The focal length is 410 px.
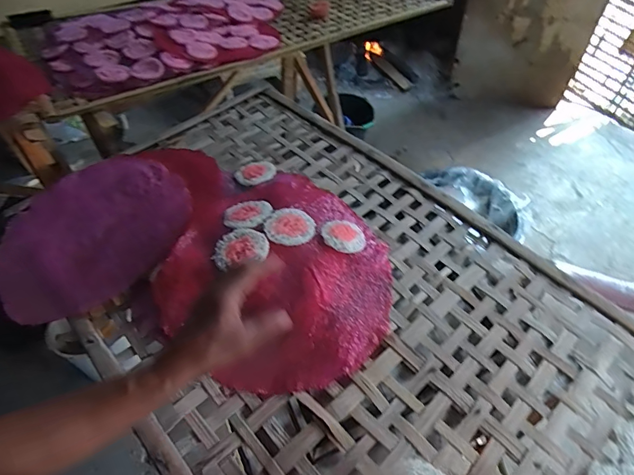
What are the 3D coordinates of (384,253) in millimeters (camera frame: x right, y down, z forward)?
(110, 26, 657)

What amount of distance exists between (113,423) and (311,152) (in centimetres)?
60.0

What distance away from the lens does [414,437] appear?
1.584 feet

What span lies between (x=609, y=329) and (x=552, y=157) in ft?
5.808

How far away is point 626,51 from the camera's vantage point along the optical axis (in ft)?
6.931

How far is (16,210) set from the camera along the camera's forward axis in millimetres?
797

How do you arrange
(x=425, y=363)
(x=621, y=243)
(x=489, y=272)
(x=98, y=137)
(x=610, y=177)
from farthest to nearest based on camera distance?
(x=610, y=177)
(x=621, y=243)
(x=98, y=137)
(x=489, y=272)
(x=425, y=363)

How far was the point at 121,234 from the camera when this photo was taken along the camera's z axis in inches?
28.16

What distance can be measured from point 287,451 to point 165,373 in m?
0.171

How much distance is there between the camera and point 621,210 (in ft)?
5.957

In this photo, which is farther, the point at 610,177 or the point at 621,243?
the point at 610,177

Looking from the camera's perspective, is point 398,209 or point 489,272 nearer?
point 489,272

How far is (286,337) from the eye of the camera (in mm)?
564

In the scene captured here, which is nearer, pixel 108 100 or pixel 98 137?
pixel 108 100

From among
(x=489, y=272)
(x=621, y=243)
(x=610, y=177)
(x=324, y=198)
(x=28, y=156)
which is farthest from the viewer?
(x=610, y=177)

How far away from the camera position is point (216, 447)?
48.9 centimetres

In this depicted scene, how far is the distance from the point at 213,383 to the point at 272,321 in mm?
146

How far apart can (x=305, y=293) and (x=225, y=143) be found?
0.438m

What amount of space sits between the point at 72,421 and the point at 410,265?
0.476 m

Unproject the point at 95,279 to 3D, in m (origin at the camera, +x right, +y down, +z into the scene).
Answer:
(-0.342, 0.065, 0.662)

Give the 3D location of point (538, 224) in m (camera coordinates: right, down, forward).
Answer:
(1.003, -0.059, 1.799)

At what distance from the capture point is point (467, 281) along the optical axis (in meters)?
0.631

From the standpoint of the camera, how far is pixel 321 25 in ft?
3.867
